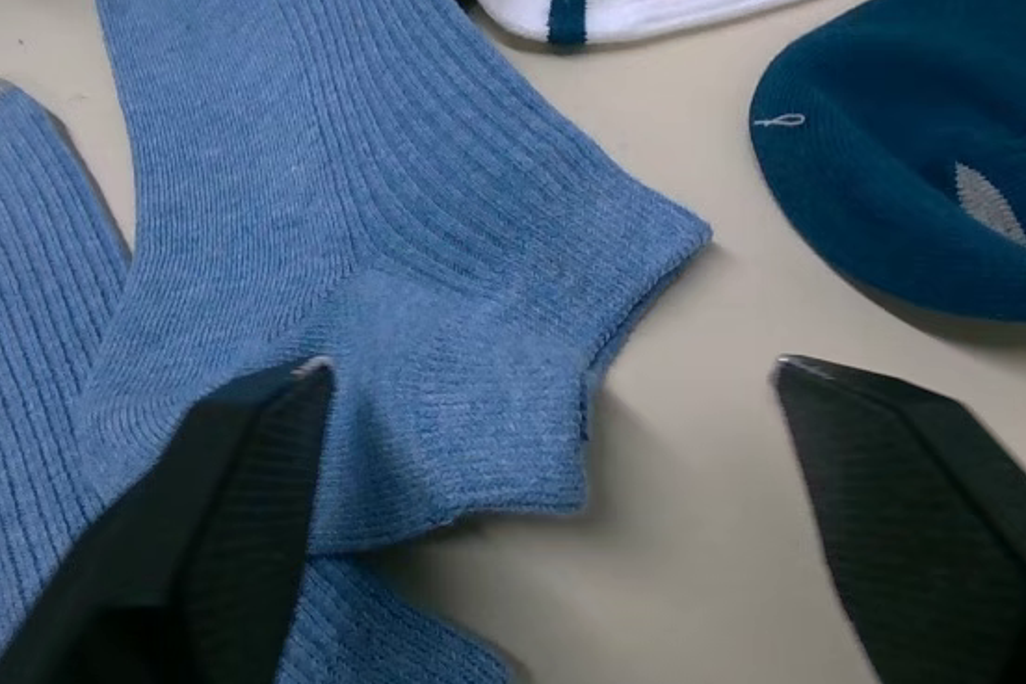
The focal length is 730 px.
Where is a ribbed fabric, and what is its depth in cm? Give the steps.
Pixel: (363, 196)
Edges: (138, 203), (690, 213)
Size in pixels = sqrt((690 - 138)^2 + (213 - 203)^2) = 552 px
Real size ≈ 11.0 cm
Depth = focal length * real size / size in pixels = 730 * 11.0 / 552 = 14.5 cm
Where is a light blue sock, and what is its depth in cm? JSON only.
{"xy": [12, 246], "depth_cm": 14.6}
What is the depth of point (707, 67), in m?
0.151
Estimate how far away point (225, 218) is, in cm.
14.4
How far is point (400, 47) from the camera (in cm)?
15.1
